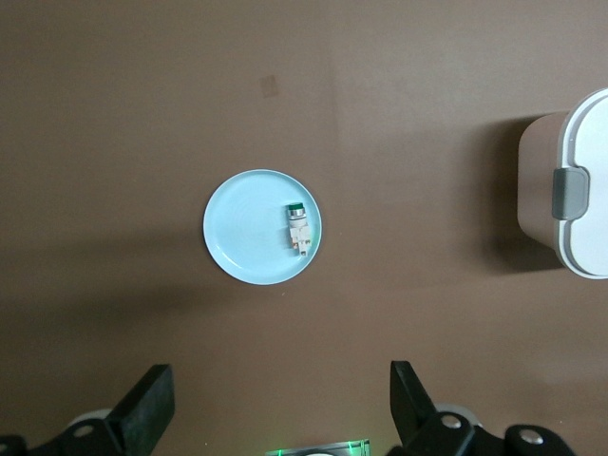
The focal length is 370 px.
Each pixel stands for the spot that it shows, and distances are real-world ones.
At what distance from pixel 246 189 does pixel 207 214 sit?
7.2 cm

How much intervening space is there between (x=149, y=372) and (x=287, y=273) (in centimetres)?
46.2

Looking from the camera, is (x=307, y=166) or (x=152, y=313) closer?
(x=307, y=166)

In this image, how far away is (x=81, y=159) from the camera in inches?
22.09

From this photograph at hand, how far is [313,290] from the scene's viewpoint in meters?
0.621

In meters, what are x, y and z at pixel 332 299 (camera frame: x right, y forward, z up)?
(0.042, 0.626, -0.115)

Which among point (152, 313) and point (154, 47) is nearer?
point (154, 47)

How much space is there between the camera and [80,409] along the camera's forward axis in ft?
2.133

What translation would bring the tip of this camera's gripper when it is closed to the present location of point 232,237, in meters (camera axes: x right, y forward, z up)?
(-0.110, 0.426, 0.053)

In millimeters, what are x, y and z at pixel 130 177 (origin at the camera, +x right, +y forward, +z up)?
(-275, 570, 85)

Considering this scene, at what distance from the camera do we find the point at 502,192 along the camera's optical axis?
23.54 inches

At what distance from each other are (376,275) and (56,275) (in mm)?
528

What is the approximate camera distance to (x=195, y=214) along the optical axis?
0.586 meters

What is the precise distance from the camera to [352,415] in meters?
0.675

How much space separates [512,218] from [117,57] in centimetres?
66.5

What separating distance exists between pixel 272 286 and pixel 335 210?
0.165m

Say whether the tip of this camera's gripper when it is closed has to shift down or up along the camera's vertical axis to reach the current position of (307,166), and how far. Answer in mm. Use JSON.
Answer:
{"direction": "up", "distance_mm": 165}

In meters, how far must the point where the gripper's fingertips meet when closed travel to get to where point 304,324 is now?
0.478

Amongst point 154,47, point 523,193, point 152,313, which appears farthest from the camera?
point 152,313

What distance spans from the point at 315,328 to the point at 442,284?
0.229 metres

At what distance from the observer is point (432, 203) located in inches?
23.54

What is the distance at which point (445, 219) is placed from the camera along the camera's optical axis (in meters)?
0.604

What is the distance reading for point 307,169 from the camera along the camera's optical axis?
22.78 inches

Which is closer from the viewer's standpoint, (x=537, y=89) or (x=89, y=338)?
(x=537, y=89)

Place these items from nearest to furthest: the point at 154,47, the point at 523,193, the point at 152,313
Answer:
the point at 154,47
the point at 523,193
the point at 152,313

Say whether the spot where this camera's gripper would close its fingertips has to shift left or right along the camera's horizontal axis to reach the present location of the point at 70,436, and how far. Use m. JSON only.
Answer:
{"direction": "left", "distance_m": 0.055}

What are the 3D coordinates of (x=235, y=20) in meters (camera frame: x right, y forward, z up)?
(-0.104, 0.529, 0.306)
